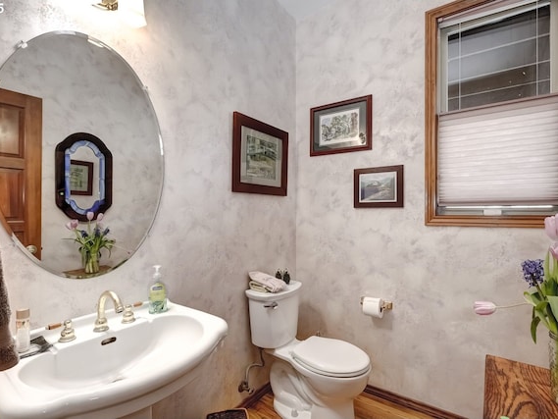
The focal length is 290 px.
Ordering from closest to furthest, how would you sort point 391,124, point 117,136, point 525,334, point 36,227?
point 36,227, point 117,136, point 525,334, point 391,124

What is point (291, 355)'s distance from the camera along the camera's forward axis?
1666 millimetres

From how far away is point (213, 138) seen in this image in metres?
1.60

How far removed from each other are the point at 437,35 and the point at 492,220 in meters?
1.15

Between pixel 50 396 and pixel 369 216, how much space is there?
1.80 meters

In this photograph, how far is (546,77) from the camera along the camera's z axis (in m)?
1.58

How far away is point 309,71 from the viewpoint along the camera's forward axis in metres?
2.24

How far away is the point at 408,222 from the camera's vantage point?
186 centimetres

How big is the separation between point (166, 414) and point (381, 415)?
4.23ft

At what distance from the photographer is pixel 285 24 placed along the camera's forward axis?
2.18 metres

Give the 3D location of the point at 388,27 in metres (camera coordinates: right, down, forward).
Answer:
(0.72, -1.19, 1.93)

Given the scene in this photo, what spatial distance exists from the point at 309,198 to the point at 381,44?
3.77 feet

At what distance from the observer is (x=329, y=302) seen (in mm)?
2134

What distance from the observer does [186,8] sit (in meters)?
1.45

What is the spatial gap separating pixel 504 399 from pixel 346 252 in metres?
1.24

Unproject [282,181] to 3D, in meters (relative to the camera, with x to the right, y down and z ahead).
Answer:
(0.03, -0.21, 2.14)

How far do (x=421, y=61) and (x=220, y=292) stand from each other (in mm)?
1855

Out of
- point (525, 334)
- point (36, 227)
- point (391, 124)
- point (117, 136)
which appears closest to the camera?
point (36, 227)

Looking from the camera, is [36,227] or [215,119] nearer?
[36,227]

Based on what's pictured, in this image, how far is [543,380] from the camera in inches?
38.5

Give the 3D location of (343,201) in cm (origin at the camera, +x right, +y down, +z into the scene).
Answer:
(46, -6, 209)

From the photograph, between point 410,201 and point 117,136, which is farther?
point 410,201

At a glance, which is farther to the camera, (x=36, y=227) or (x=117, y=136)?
(x=117, y=136)
